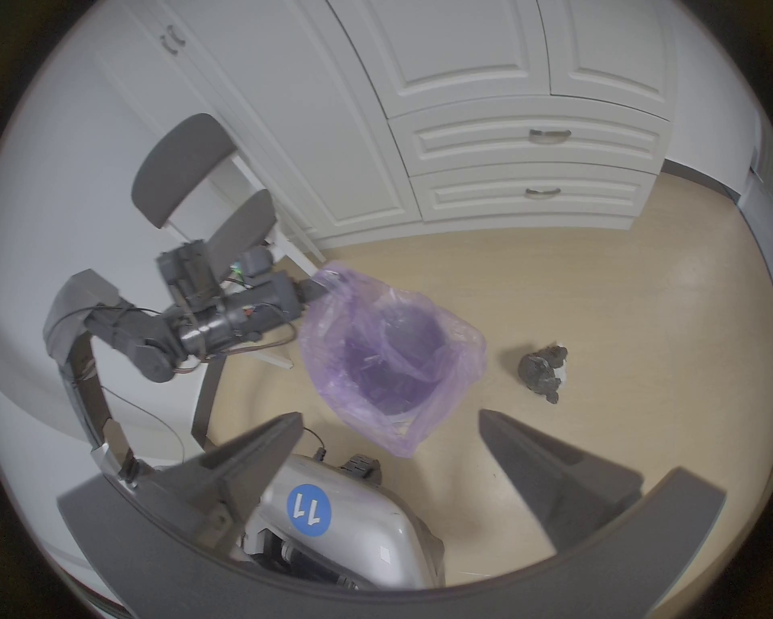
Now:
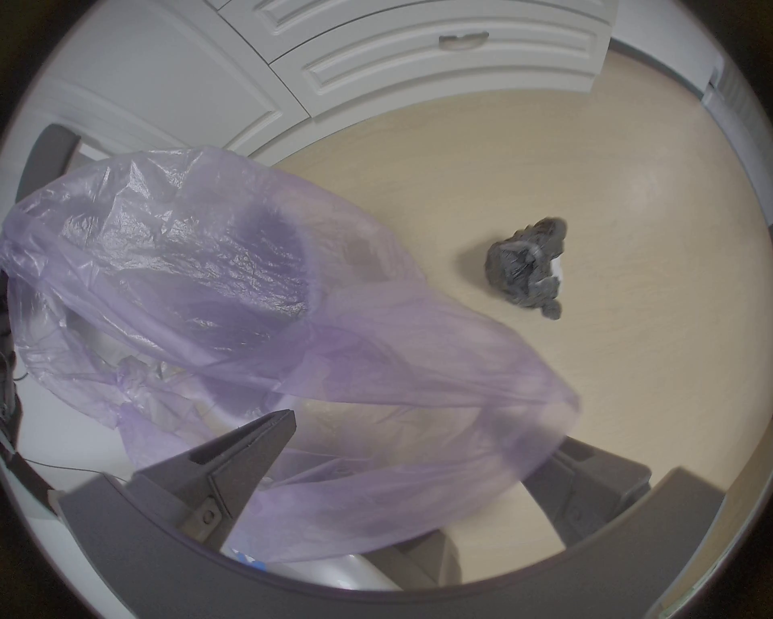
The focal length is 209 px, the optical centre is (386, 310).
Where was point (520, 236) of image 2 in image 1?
[540, 353]
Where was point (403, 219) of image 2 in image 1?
[473, 318]
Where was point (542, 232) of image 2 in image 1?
[553, 353]
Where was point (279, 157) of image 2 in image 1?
[388, 236]
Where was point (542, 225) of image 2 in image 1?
[554, 349]
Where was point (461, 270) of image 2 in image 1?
[502, 362]
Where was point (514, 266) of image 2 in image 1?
[533, 369]
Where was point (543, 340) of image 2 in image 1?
[545, 417]
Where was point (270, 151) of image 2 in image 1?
[383, 230]
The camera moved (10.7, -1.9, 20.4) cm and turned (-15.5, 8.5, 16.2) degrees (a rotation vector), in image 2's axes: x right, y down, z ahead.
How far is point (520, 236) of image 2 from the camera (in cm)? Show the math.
Same point in image 1: (540, 353)
Lens distortion: too large to triangulate
Depth: about 19.0 cm
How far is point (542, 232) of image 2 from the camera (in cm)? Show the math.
Same point in image 1: (553, 353)
Lens distortion: too large to triangulate
Depth: about 17.7 cm
